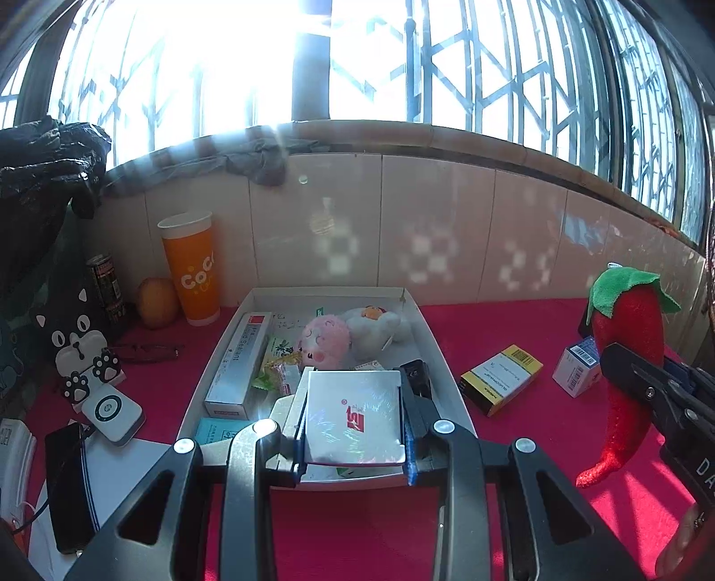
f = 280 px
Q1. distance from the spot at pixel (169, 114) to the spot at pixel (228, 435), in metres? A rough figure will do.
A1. Roughly 0.68 m in a straight line.

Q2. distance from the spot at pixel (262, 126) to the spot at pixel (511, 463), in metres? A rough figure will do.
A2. Roughly 0.47 m in a straight line.

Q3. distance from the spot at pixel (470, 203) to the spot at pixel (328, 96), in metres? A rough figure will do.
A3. Roughly 0.33 m in a straight line.

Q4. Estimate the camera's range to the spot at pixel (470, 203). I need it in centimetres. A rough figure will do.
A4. The camera is 41 cm from the spot at pixel (470, 203).

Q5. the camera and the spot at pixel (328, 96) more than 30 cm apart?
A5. Yes.

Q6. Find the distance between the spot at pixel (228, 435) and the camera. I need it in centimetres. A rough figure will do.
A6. Around 20 cm.

